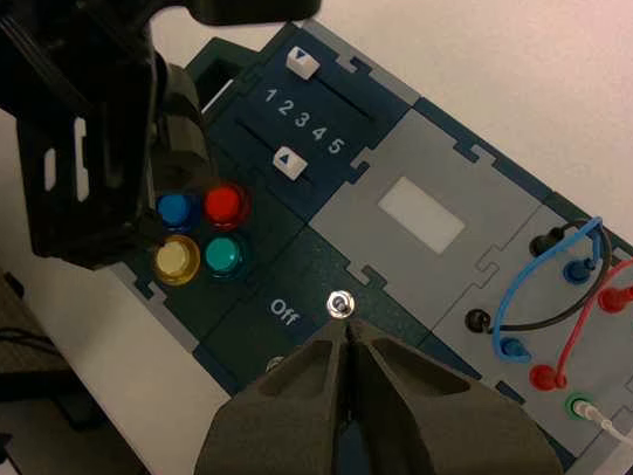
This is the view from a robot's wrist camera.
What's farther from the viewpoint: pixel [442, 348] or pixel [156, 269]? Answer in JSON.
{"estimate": "pixel [156, 269]"}
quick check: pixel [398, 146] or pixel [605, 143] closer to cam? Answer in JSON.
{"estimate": "pixel [398, 146]"}
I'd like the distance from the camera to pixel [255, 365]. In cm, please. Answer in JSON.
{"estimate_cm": 29.7}
